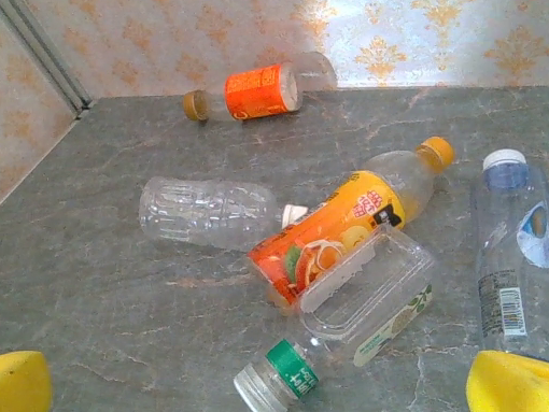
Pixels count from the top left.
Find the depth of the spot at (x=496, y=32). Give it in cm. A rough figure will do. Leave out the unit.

44

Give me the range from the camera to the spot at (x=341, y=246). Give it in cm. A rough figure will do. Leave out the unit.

33

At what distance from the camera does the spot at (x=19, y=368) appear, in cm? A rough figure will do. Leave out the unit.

8

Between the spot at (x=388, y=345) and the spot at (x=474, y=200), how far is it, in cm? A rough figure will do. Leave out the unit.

13

